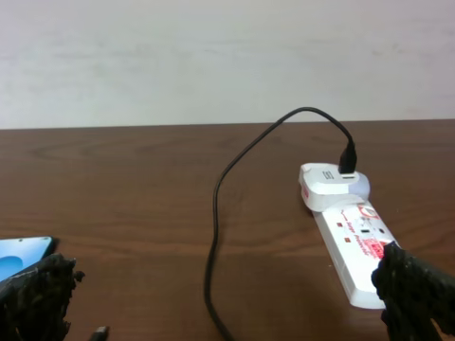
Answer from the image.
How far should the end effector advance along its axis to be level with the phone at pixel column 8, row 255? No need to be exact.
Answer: In the gripper's forward direction, the gap from the tips to the phone at pixel column 8, row 255 measures 0.18 meters.
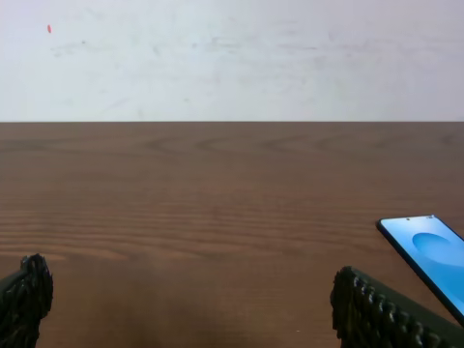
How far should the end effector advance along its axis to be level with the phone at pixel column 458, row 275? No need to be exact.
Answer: In the gripper's forward direction, the gap from the tips to the phone at pixel column 458, row 275 measures 0.15 meters.
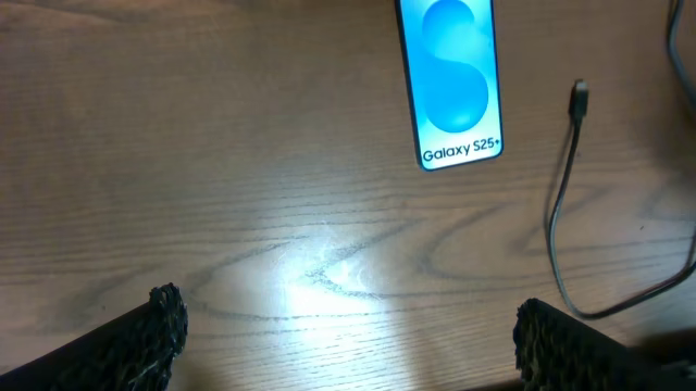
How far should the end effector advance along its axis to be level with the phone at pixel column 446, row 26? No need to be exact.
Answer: In the gripper's forward direction, the gap from the tips to the phone at pixel column 446, row 26 measures 0.23 meters.
